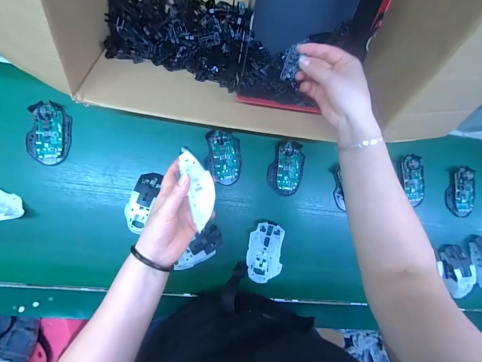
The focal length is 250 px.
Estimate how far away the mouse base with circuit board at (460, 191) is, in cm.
59.7
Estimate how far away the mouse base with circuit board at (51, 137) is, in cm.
47.7
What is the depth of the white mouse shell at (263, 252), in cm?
50.4
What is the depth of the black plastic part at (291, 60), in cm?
35.1
